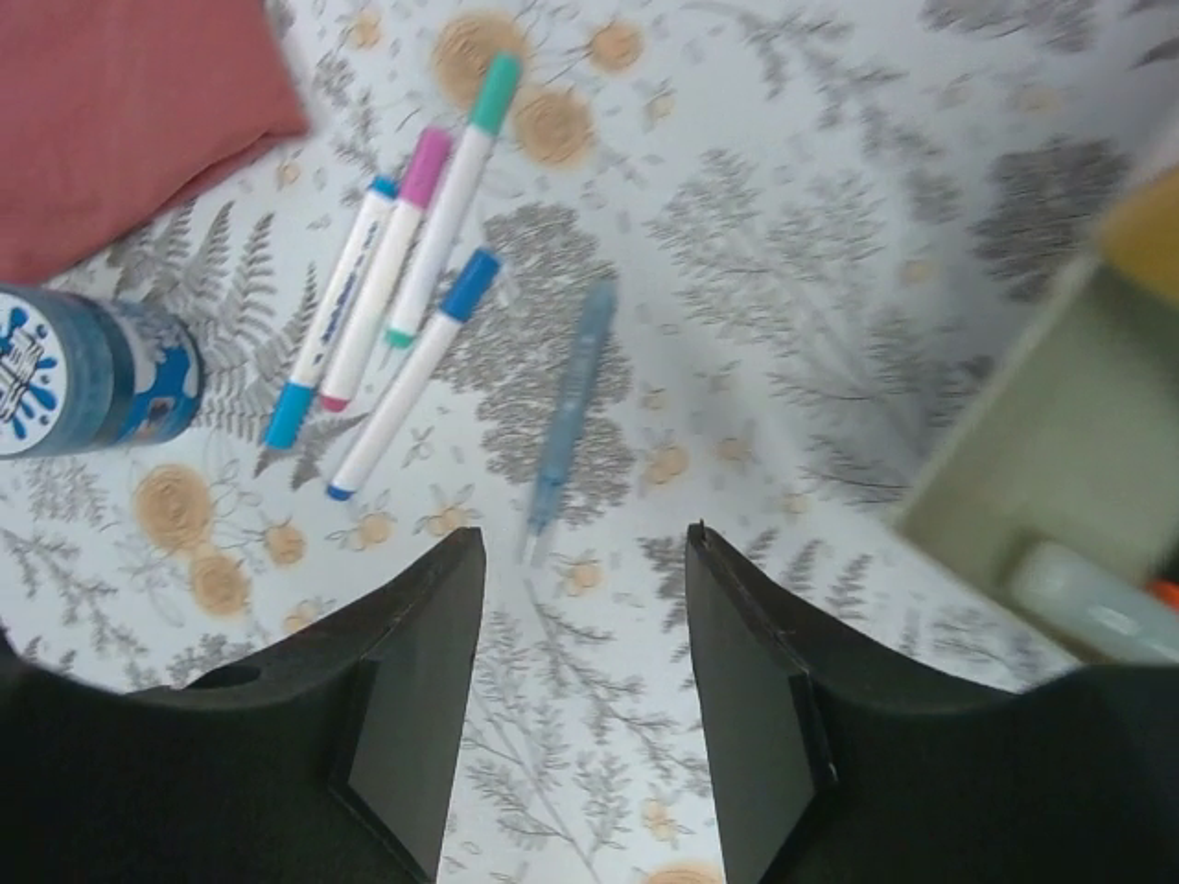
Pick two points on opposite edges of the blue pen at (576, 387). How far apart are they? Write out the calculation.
Real size ~ 12.0 cm
Edge pixels: (528, 558), (607, 278)
Apparent size = sqrt((607 - 528)**2 + (558 - 278)**2) = 291 px
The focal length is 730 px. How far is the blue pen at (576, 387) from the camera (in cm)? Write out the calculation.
Depth = focal length * real size / apparent size = 730 * 12.0 / 291 = 30.1 cm
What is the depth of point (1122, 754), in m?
0.032
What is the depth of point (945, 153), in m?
0.267
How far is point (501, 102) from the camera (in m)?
0.290
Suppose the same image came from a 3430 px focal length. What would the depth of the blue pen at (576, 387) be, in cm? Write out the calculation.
Depth = focal length * real size / apparent size = 3430 * 12.0 / 291 = 141.4 cm
